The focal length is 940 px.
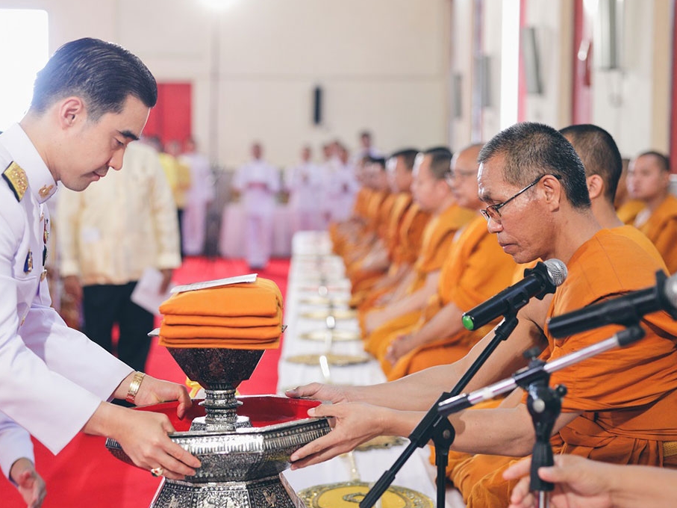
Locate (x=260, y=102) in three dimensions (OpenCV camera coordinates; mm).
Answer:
(-1347, -2597, 16132)

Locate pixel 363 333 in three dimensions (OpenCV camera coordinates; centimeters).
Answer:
(14, 47, 555)

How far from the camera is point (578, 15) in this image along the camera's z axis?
28.9ft

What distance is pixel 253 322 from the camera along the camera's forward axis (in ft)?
5.92

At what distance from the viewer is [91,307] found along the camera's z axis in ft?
17.4

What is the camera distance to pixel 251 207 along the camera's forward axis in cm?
1444

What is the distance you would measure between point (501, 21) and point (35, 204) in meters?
10.4

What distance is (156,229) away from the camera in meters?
5.50

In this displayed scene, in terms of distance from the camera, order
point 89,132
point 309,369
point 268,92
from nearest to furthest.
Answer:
point 89,132, point 309,369, point 268,92

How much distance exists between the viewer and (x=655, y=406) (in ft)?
6.50

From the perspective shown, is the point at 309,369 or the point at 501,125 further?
the point at 501,125

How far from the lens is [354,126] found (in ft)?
53.3

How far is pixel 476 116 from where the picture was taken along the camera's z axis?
528 inches

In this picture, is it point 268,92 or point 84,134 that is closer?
point 84,134

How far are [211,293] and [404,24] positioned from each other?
1492 cm

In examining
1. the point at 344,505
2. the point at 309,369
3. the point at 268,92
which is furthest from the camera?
the point at 268,92

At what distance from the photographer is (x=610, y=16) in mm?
7215

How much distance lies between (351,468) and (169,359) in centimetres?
391

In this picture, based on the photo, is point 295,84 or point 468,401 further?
point 295,84

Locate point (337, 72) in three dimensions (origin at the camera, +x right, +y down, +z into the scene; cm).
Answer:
(-1, -313, 1617)

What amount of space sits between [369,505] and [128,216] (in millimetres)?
3946

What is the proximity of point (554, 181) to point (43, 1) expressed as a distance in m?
14.3

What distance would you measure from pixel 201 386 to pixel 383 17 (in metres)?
14.8
